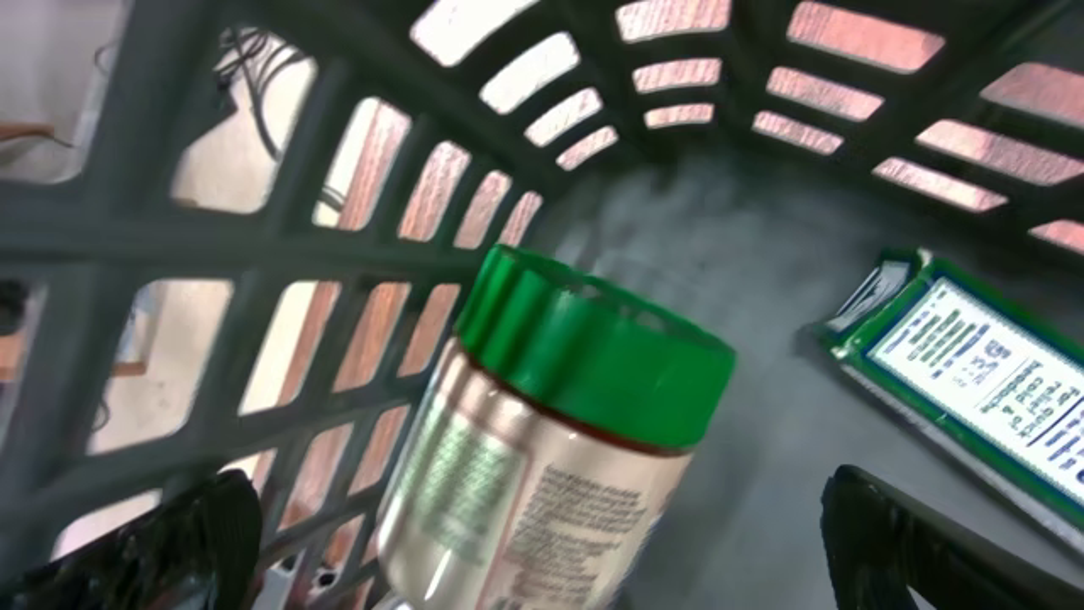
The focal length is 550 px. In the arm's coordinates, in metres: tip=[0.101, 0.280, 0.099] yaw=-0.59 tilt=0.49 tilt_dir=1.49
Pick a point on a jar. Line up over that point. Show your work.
Jar: pixel (578, 383)
Where the gripper would land: (557, 473)
Error right in the picture ≈ 0.004 m
Error up in the picture ≈ 0.019 m
Picture right, in the arm's axes = (cos(yaw), sin(yaw)) = (cos(-0.59), sin(-0.59)) = (0.831, -0.556)
Picture up, in the arm's axes = (-sin(yaw), cos(yaw)) = (0.556, 0.831)
Move = error right × picture right + error up × picture up = 0.004 × (0.831, -0.556) + 0.019 × (0.556, 0.831) = (0.014, 0.014) m
New position = tip + move = (0.101, 0.280) + (0.014, 0.014) = (0.115, 0.294) m
Distance to move = √(0.014² + 0.014²) = 0.01980 m
Already lined up (within 0.02 m)? 0.01980 < 0.02, so yes
